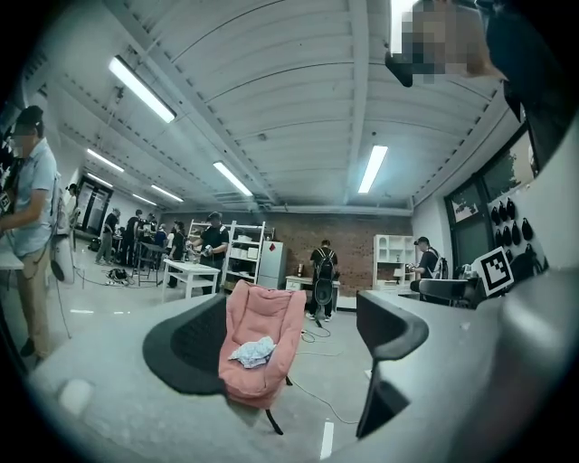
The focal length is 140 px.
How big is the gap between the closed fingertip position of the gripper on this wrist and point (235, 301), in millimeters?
1135

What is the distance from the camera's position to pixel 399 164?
1.92 meters

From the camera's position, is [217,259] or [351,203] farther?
[351,203]

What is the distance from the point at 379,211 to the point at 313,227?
5.789ft

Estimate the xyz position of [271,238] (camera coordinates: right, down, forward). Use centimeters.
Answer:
(-54.7, 31.6, 375.4)

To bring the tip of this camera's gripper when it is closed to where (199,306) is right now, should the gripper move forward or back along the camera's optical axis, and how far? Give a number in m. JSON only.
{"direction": "back", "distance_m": 0.051}

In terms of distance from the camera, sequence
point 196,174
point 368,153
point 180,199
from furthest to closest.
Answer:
1. point 180,199
2. point 196,174
3. point 368,153

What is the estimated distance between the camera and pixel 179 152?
2.16 metres

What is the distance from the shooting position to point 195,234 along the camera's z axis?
12.830 feet

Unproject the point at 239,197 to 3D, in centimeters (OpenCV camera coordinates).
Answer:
(-150.5, -84.9, 374.4)

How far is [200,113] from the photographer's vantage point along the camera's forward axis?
1.24 m

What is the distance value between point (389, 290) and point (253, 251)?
3.18m

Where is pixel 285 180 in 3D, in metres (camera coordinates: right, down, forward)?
(-0.140, -1.075, 3.042)

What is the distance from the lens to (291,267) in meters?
3.54

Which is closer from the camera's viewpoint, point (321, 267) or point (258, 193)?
point (321, 267)

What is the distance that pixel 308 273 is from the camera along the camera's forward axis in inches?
133.31

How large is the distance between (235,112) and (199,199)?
372.5 cm

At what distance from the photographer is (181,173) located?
270.5cm

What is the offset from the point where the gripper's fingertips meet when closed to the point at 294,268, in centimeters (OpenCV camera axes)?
(7.0, 103.8, 340.3)

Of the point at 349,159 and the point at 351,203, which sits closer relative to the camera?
the point at 349,159

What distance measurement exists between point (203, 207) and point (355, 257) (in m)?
5.31

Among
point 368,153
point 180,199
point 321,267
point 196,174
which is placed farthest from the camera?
point 180,199

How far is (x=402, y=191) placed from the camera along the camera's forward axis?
2644mm

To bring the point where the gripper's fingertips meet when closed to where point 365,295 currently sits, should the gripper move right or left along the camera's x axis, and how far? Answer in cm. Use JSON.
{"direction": "right", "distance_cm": 3.9}

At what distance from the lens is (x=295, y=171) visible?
2.67 metres

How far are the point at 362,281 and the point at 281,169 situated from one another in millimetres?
3204

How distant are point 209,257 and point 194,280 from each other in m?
0.50
